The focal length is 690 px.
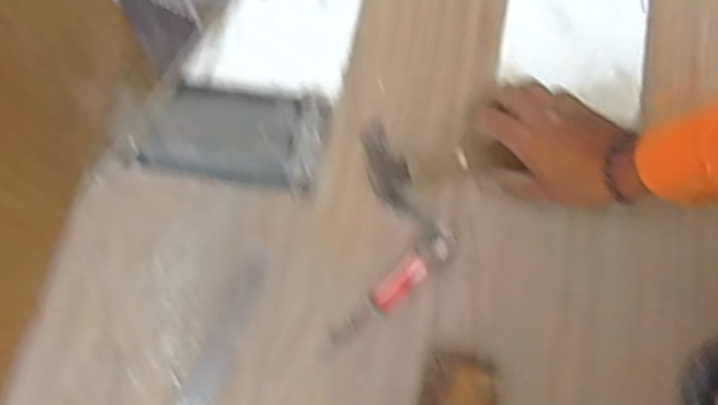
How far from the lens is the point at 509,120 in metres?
0.598

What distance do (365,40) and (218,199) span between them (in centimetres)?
22.9

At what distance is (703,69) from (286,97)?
43.0 cm

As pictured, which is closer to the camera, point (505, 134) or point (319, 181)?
point (505, 134)

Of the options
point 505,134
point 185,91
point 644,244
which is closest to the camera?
point 505,134

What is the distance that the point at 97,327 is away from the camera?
2.098ft

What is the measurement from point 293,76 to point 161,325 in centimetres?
28.6

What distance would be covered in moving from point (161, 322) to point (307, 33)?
0.339 metres

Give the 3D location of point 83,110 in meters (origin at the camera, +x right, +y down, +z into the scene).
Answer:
(-0.268, -0.090, 0.670)

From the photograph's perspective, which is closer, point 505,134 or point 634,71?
point 505,134

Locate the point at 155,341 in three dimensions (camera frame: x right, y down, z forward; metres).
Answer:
(-0.188, 0.128, 0.635)

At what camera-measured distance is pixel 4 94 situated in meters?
0.540

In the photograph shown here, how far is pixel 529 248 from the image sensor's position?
0.654 metres

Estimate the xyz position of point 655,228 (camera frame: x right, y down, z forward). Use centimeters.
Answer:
(28.4, 2.5, 65.9)

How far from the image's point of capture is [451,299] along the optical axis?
0.636 meters

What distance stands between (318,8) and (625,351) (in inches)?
18.64

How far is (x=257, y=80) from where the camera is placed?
2.383ft

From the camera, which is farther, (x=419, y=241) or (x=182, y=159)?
(x=182, y=159)

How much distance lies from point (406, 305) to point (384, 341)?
38 mm

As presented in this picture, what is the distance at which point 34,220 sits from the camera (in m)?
0.609

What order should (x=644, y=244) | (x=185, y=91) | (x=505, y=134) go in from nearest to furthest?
1. (x=505, y=134)
2. (x=644, y=244)
3. (x=185, y=91)

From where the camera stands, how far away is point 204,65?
732 mm

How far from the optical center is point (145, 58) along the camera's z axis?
29.07 inches
